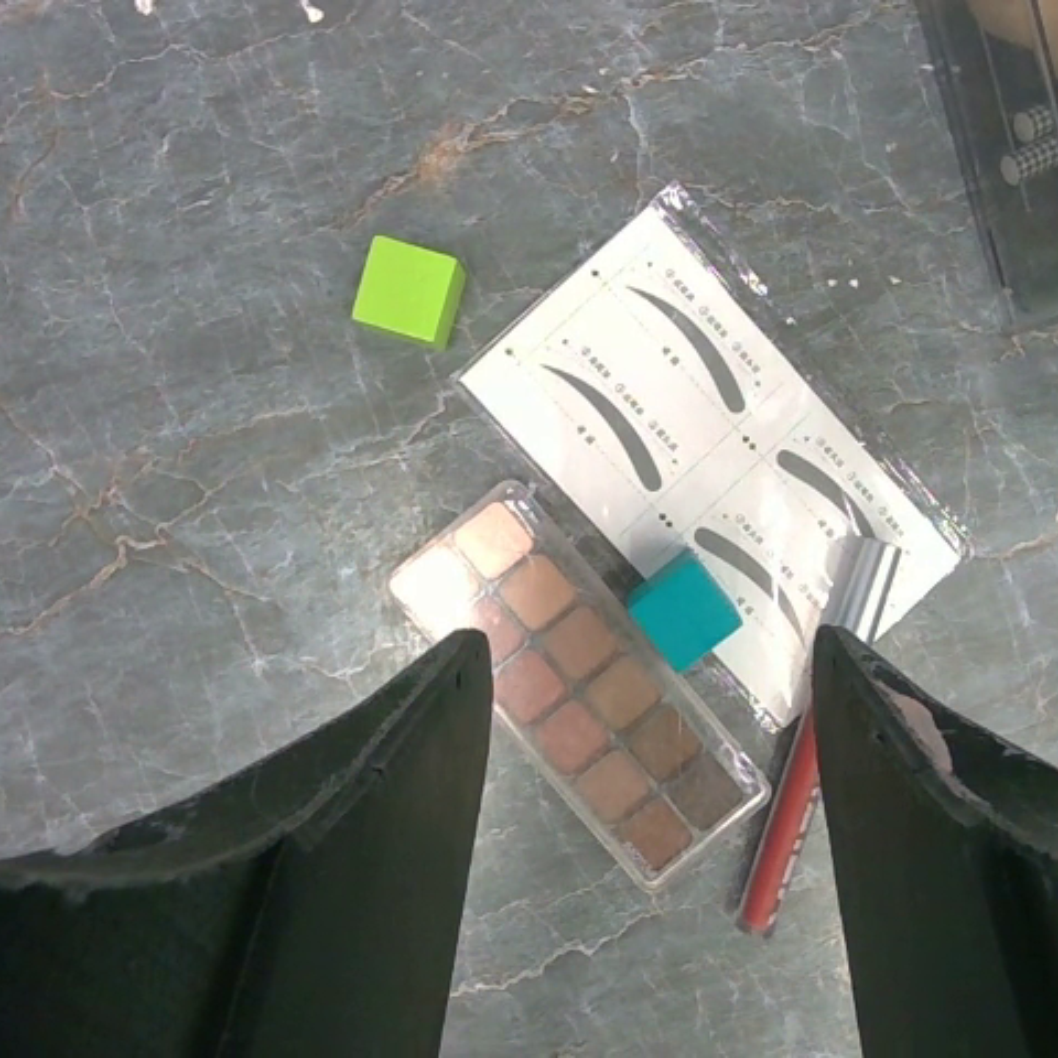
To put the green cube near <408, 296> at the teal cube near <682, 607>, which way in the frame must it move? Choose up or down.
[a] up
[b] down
b
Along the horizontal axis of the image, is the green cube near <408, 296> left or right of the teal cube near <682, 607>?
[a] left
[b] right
a
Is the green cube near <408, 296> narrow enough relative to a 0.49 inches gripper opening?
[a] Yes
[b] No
b
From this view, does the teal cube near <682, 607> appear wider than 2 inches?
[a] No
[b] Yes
a
